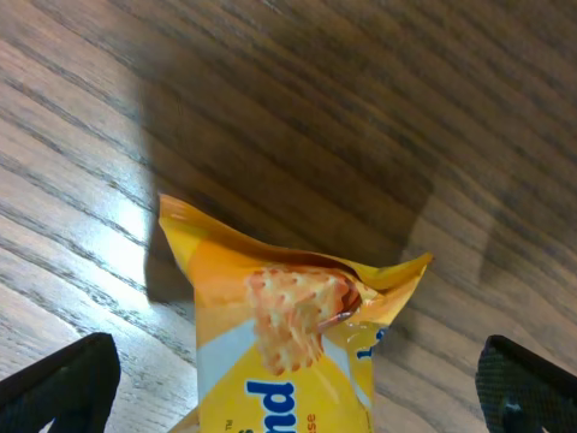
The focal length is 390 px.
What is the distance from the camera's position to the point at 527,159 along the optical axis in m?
0.097

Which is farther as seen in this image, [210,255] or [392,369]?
[392,369]

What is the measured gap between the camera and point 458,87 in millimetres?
91

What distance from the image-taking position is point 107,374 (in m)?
0.093

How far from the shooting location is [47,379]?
7.1 centimetres

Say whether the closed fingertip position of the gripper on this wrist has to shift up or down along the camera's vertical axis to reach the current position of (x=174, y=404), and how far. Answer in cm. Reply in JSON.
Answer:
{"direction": "down", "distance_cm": 2.7}

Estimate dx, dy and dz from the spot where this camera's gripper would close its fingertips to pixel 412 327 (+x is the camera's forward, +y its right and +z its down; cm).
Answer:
(1.9, 3.6, -0.1)

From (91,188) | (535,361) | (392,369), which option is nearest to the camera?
(535,361)

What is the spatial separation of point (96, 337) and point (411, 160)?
0.282 feet

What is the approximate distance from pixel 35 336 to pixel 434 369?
0.398 ft

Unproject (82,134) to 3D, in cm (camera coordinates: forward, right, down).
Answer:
(9.5, -5.0, -2.0)

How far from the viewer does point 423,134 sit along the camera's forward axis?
9.4cm

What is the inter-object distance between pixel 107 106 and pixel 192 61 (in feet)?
0.076

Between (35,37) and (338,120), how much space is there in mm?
71

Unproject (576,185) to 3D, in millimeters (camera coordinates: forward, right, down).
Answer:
(99, 75, -8)

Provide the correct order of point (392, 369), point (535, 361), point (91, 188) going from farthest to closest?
1. point (392, 369)
2. point (91, 188)
3. point (535, 361)

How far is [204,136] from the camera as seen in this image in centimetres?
9.5

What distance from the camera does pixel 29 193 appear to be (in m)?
0.100

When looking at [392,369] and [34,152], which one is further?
[392,369]

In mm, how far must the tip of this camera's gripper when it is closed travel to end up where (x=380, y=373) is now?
41

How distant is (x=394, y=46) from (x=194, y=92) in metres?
0.047

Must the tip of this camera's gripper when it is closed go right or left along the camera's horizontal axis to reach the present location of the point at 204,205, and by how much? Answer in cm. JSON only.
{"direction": "left", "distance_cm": 2.2}

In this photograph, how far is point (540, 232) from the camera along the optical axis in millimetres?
104

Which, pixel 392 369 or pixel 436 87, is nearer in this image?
pixel 436 87

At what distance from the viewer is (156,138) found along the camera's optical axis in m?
0.095

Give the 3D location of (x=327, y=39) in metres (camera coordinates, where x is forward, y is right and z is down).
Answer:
(0.087, 0.009, -0.040)
